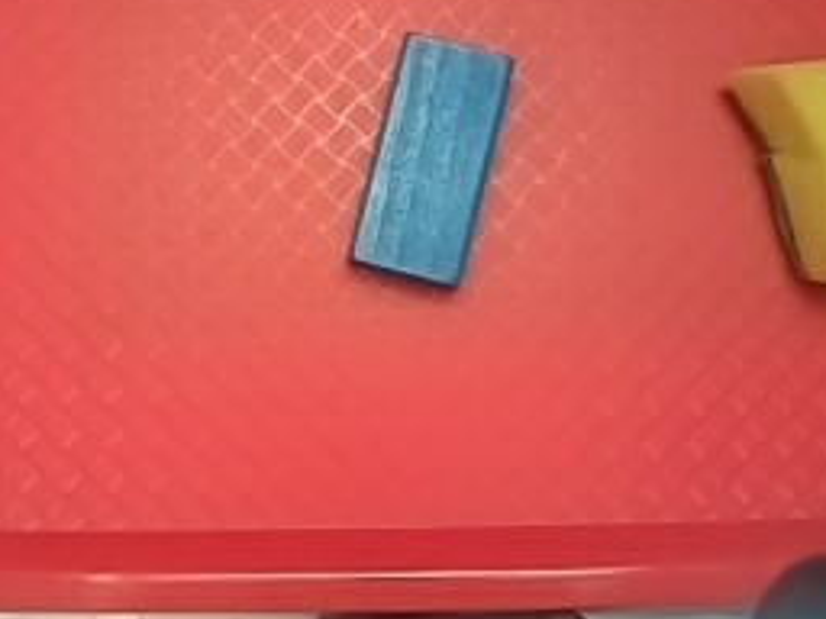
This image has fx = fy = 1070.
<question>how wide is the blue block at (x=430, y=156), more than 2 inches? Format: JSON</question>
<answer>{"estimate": false}</answer>
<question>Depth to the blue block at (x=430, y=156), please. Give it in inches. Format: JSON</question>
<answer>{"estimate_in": 11.0}</answer>
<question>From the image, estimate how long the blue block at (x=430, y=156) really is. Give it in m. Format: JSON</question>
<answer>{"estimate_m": 0.062}</answer>
